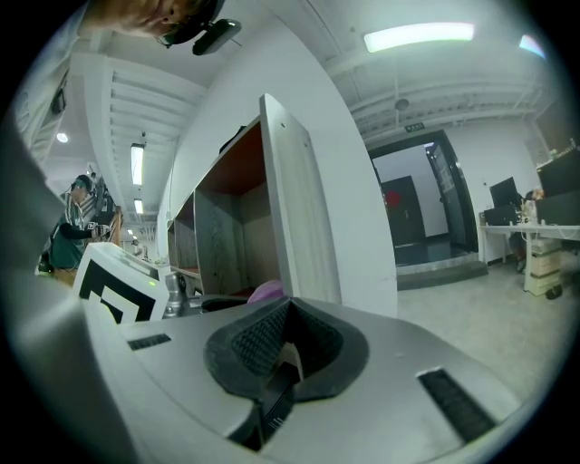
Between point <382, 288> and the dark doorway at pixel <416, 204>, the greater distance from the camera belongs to the dark doorway at pixel <416, 204>.
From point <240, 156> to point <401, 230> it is 3514 millimeters.
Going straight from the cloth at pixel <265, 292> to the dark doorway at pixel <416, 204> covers 3624 millimeters.
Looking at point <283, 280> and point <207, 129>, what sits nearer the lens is point <283, 280>.
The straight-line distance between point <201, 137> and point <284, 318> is 1081 millimeters.
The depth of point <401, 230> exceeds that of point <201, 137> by 1865 millimeters.
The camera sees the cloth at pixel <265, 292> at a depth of 146 millimeters.
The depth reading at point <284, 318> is 92 millimeters.
